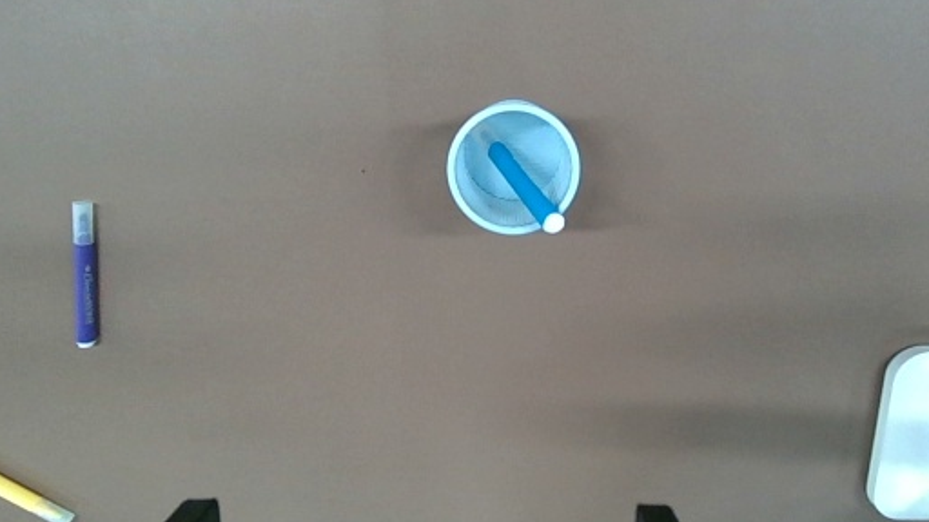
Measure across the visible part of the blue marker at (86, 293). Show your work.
Actual span ≈ 12.9 cm
Opposite edges: (83, 201), (88, 346)
Apparent span = sqrt((88 - 83)^2 + (346 - 201)^2) = 145 px
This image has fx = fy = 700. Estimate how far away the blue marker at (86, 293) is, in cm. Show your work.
Depth = focal length * actual span / apparent span = 700 * 12.9 / 145 = 62.3 cm
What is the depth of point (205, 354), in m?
0.625
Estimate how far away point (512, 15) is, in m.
0.533
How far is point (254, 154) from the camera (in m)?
0.571
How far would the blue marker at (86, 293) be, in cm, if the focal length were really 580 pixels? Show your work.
Depth = focal length * actual span / apparent span = 580 * 12.9 / 145 = 51.6 cm
